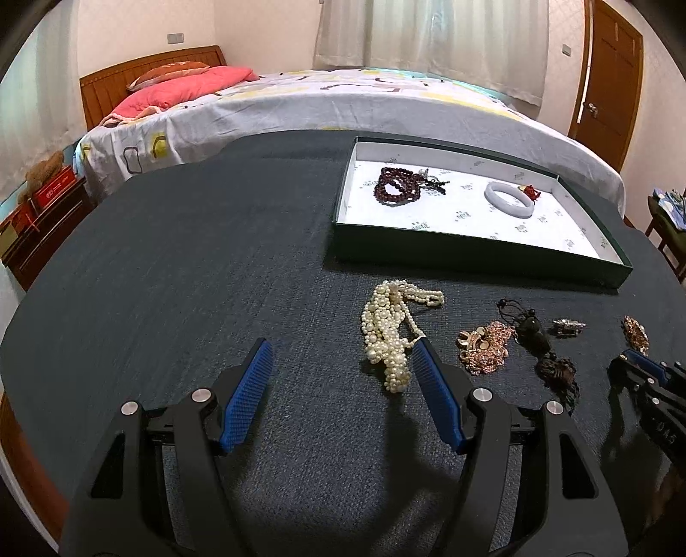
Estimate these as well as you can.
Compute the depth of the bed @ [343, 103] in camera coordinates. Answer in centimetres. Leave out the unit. 49.3
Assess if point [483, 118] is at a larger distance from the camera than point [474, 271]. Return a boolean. true
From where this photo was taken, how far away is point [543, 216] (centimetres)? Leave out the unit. 26.2
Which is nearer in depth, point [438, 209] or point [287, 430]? point [287, 430]
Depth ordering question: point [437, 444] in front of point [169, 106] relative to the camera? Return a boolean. true
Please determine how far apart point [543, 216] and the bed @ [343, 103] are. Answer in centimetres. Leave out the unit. 46.1
